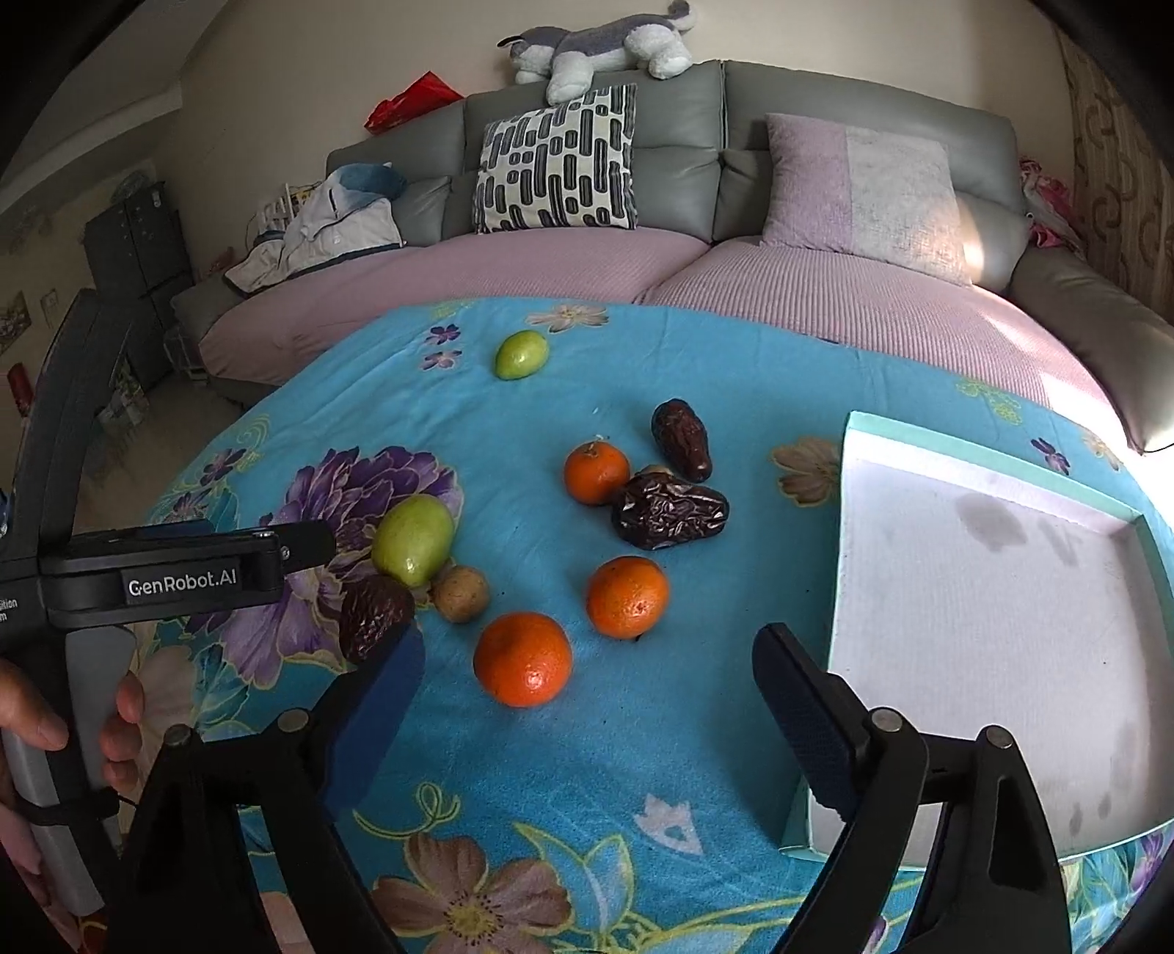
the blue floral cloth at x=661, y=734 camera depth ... 153 mm
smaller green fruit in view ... yep
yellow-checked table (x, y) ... yellow-checked table not visible
